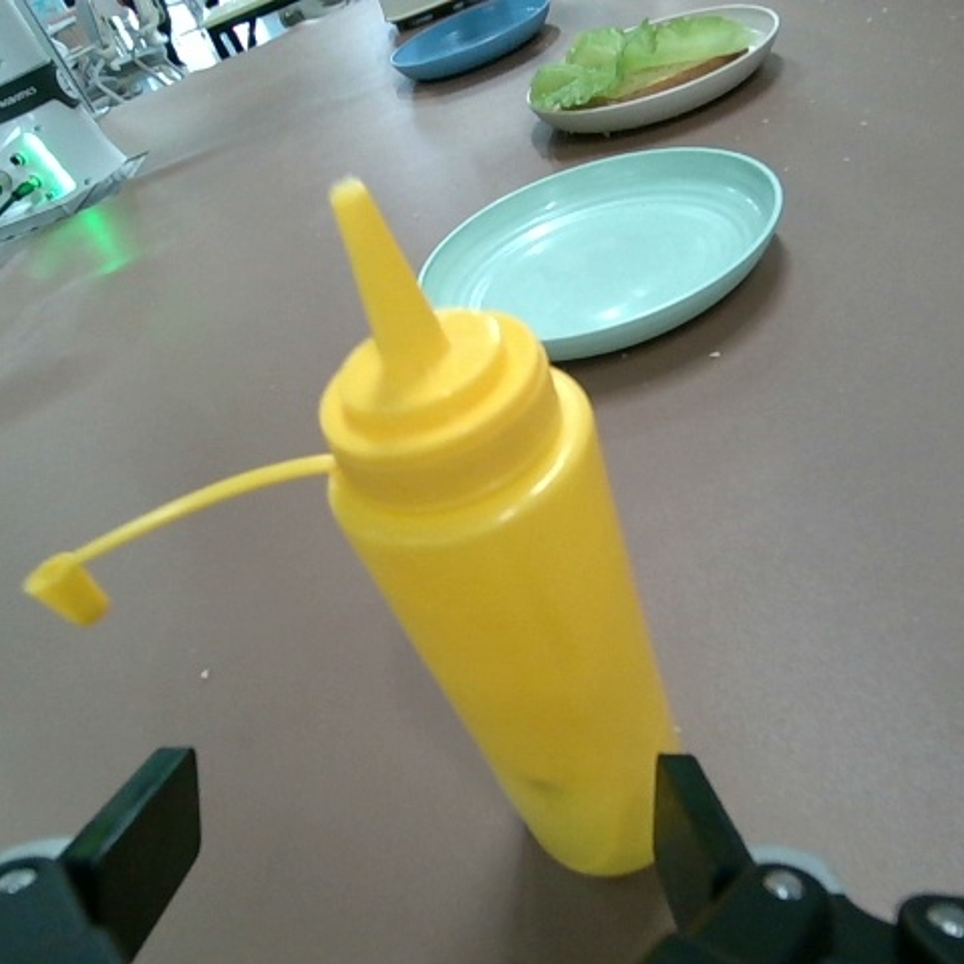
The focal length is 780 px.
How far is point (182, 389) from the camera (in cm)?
50.7
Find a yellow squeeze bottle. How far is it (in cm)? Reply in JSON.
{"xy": [469, 492], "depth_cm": 11.4}
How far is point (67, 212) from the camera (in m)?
1.005
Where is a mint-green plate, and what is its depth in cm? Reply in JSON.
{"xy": [608, 252], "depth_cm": 43.8}
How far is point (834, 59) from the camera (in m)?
0.554
